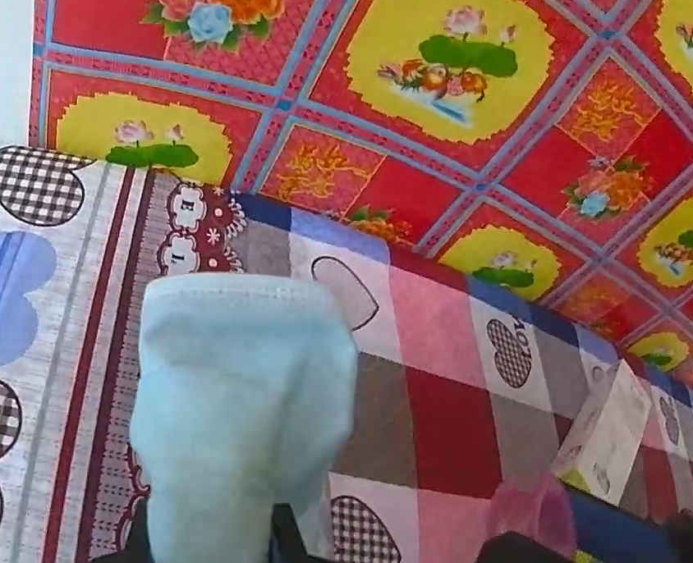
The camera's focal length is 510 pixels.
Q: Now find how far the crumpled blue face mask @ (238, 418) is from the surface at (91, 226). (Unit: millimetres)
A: 210
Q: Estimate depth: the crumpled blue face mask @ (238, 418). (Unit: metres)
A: 0.105
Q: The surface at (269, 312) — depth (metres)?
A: 0.132
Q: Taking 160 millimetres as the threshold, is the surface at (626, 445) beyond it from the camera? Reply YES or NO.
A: YES.
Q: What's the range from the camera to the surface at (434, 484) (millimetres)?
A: 272
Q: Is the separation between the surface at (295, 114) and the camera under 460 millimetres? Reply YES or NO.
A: YES.
